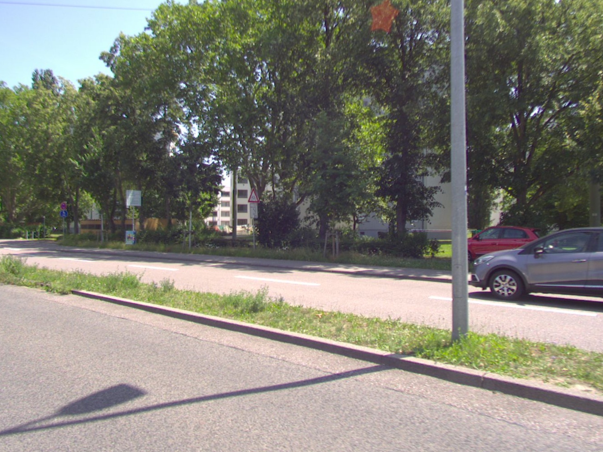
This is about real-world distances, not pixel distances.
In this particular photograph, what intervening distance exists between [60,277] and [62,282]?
0.89 meters

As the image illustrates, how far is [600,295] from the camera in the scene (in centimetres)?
869

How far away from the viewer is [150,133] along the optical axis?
106ft

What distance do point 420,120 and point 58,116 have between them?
34645 mm

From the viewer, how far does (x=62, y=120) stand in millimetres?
43446

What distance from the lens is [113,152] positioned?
34766 millimetres

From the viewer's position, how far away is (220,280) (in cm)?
1178

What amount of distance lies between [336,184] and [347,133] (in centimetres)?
224

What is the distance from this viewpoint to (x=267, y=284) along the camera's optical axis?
11003mm

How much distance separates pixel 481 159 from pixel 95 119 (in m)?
29.9

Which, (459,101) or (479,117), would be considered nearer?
(459,101)

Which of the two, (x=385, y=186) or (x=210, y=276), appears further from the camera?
(x=385, y=186)

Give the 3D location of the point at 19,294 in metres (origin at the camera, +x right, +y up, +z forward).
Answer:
(-5.87, -1.39, 9.18)

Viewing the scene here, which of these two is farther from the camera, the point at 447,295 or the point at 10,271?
the point at 10,271

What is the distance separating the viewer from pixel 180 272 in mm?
13971

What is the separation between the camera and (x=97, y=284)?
30.4 feet

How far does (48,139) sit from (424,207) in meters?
39.6

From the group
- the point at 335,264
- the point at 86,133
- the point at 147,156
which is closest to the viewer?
the point at 335,264

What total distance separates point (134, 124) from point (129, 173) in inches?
178

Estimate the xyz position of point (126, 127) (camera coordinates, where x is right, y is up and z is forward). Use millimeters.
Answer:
(-12613, 6896, 31885)

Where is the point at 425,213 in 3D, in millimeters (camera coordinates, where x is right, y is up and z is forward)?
(6203, 628, 22694)

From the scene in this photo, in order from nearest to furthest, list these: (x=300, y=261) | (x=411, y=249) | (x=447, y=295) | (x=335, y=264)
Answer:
(x=447, y=295) < (x=335, y=264) < (x=300, y=261) < (x=411, y=249)

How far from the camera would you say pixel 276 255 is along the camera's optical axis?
2050cm
